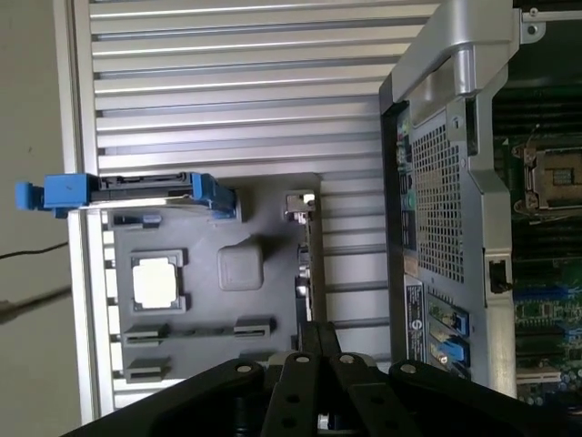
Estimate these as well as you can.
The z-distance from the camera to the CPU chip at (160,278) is 14.1 inches.
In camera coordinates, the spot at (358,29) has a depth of 14.8 inches.
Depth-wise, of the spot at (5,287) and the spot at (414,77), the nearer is the spot at (414,77).
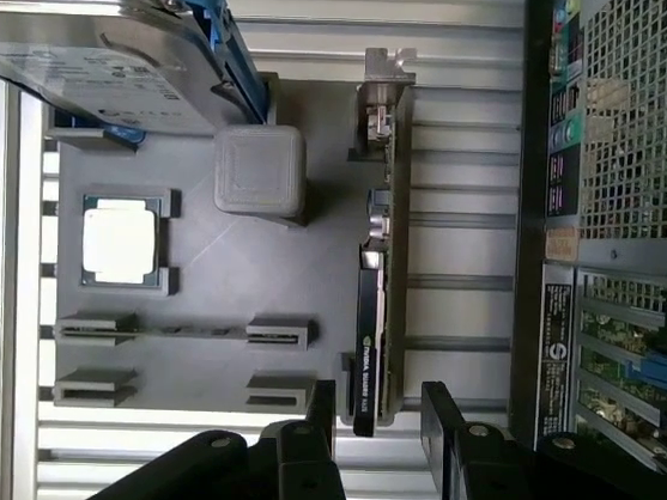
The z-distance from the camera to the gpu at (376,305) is 8.6 inches.
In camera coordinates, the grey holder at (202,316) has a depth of 11.6 inches.
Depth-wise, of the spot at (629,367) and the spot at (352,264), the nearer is the spot at (629,367).
